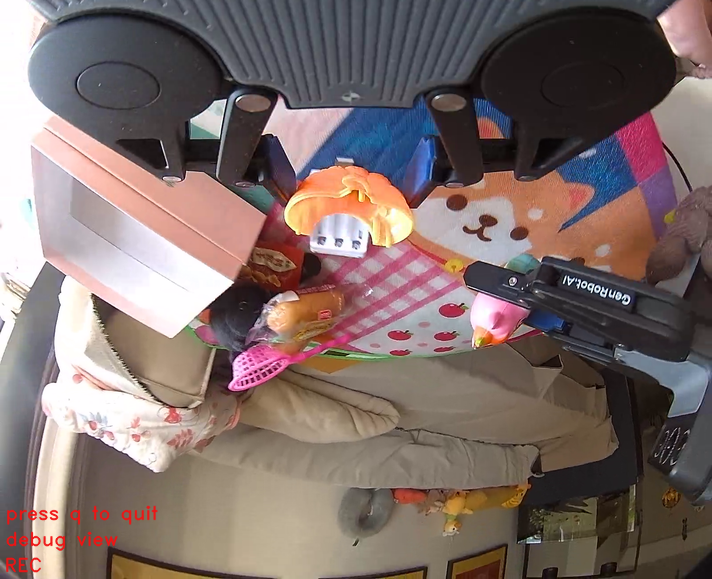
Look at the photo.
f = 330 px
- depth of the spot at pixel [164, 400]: 45 centimetres.
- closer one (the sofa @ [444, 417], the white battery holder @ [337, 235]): The white battery holder.
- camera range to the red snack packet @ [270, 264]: 30 centimetres.
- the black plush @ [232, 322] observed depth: 33 centimetres.
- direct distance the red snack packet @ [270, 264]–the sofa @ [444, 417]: 101 centimetres.
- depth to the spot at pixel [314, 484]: 124 centimetres.
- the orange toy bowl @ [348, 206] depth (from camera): 12 centimetres.
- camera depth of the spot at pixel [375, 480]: 122 centimetres.
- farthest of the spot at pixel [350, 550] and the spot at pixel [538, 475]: The spot at pixel [538, 475].
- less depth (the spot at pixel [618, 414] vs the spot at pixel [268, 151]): The spot at pixel [268, 151].
